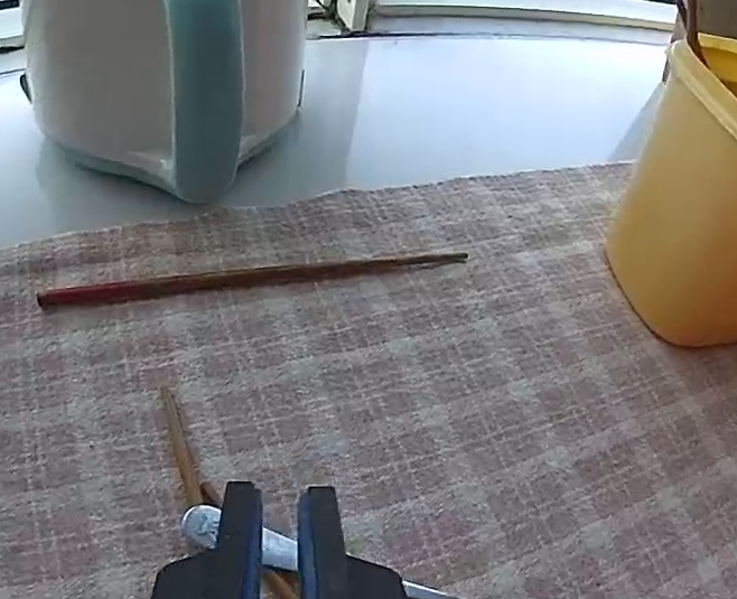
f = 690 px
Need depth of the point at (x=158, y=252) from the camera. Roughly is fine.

Roughly 34 cm.

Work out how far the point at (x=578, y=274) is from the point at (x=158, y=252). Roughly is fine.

Roughly 23 cm.

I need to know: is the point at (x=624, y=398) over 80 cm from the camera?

No.

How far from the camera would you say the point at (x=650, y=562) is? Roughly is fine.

Roughly 27 cm.

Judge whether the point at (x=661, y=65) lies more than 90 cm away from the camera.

No.

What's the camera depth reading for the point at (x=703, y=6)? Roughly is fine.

Roughly 56 cm.

